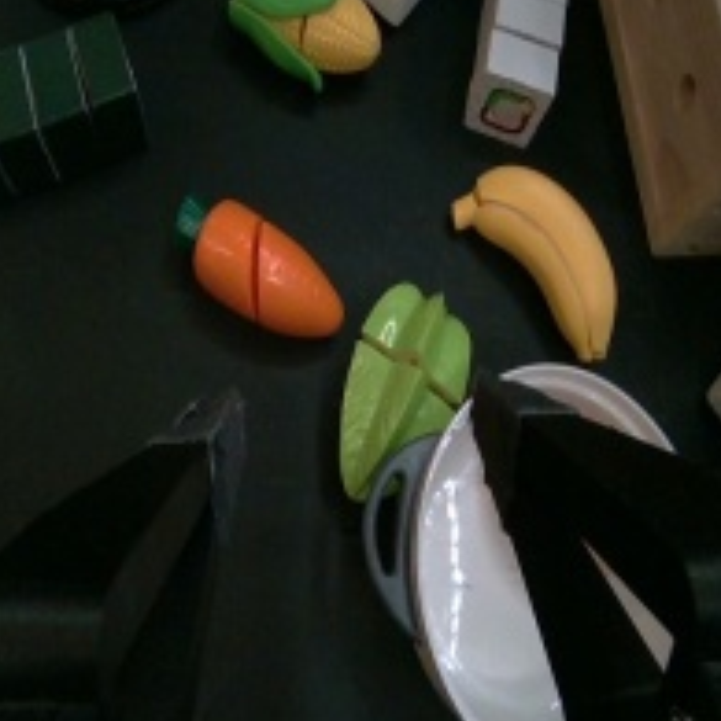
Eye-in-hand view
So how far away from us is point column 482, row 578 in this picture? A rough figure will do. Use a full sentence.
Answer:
From the viewpoint of this photo, point column 482, row 578 is 0.28 m away.
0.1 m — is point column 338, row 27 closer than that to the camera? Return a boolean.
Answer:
False
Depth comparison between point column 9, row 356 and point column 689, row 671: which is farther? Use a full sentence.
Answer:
Comparing how far point column 9, row 356 and point column 689, row 671 are from the camera, the farther is point column 9, row 356.
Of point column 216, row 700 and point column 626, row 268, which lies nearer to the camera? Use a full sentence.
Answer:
Of point column 216, row 700 and point column 626, row 268, the shallower in depth is point column 216, row 700.
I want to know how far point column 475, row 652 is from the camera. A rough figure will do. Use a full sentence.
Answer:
By my estimate, point column 475, row 652 is 0.27 m from the camera.
